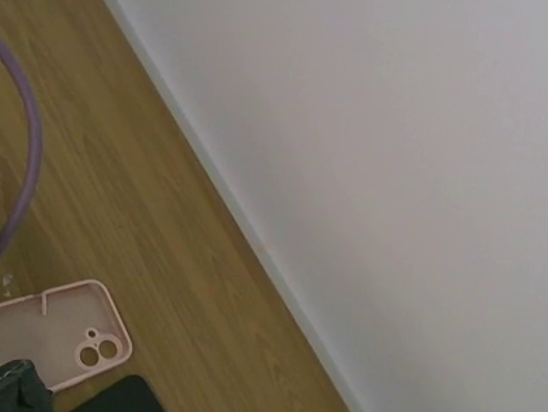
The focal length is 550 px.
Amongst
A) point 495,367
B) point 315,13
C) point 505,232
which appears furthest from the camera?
point 315,13

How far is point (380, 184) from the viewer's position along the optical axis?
54.5 cm

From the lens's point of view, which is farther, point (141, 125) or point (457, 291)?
point (141, 125)

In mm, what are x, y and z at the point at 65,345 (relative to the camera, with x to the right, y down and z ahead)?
(-162, 108, 439)

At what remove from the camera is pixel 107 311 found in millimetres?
478

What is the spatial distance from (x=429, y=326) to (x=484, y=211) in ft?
0.445

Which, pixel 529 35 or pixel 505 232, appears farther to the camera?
pixel 505 232

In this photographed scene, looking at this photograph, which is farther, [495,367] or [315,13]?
[315,13]

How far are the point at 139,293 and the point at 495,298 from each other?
32.6 centimetres

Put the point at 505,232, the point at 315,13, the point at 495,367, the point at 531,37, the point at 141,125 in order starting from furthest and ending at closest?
the point at 141,125 → the point at 315,13 → the point at 495,367 → the point at 505,232 → the point at 531,37

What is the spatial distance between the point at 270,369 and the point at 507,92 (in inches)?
13.52

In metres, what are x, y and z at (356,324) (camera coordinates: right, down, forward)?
(0.091, 0.129, 0.602)

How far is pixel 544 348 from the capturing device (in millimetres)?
476

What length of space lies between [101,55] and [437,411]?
0.539 metres

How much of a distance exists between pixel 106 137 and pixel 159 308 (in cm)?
19.3

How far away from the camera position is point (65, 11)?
64.3 centimetres

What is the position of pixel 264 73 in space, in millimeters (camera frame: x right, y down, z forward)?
(-10, -145, 604)

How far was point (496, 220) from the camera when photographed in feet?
1.567

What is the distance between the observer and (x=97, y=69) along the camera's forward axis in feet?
2.058

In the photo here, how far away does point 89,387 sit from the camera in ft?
1.431

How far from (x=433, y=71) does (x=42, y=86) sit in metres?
0.385

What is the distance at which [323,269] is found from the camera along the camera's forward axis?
614 millimetres

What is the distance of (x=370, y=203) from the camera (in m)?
0.557
